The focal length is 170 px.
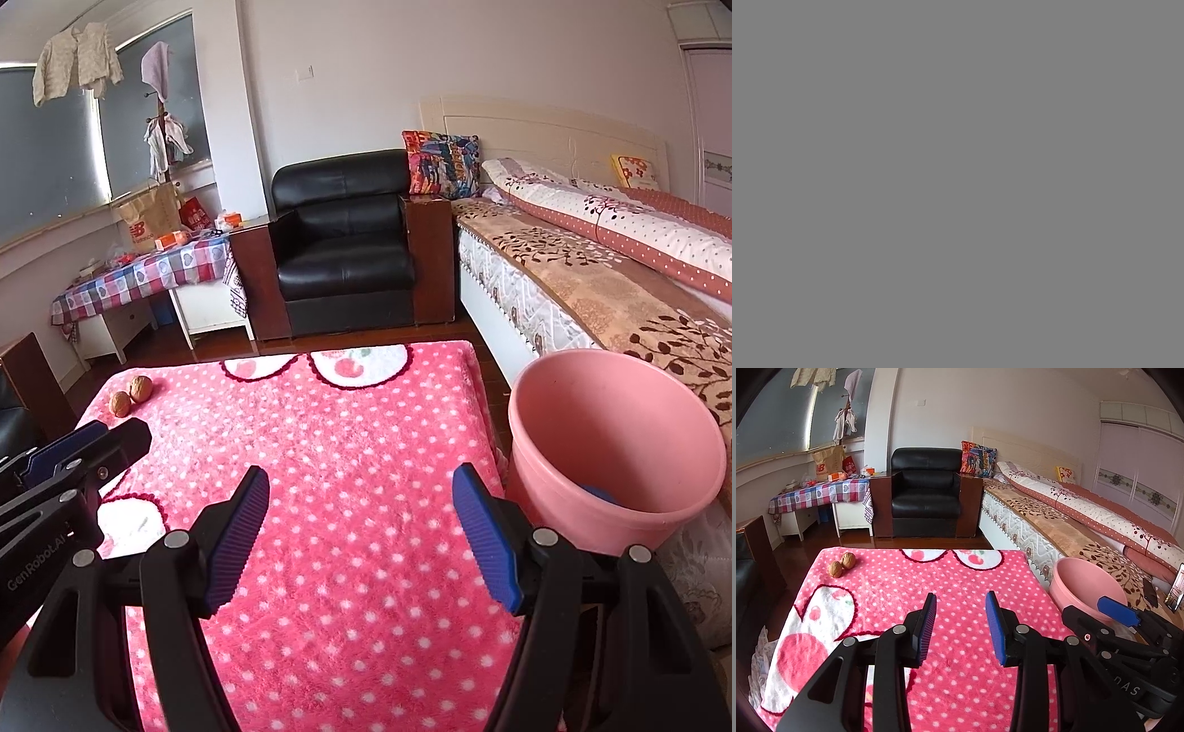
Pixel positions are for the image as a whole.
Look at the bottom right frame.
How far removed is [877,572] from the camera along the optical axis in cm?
32.9

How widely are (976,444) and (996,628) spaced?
1891mm

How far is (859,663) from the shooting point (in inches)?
2.26

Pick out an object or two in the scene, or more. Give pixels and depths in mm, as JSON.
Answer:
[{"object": "pink polka-dot blanket", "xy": [932, 586], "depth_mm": 317}, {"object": "black armchair", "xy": [926, 494], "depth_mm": 1397}, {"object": "checked cloth", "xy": [819, 494], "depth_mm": 1061}, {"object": "pink bucket", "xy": [1085, 583], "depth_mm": 404}, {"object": "bed", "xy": [1085, 524], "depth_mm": 695}]

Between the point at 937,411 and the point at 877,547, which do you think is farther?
the point at 937,411

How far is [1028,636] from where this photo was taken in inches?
2.82

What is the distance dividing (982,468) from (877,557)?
63.50 inches

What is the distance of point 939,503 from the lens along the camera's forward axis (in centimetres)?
134.0

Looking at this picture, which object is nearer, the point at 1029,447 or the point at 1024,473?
the point at 1024,473

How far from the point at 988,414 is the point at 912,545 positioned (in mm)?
1728

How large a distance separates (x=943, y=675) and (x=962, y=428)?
2.101 metres

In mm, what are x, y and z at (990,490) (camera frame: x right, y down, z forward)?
(233, -479, 1260)

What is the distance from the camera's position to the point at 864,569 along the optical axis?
0.328 metres

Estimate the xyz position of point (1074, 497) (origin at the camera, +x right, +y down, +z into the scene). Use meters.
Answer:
(0.648, -0.315, 0.790)

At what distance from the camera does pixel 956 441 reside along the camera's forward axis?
1.657 metres

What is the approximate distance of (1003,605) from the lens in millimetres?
293

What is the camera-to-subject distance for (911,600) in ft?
0.922

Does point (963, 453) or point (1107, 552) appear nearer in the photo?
point (1107, 552)
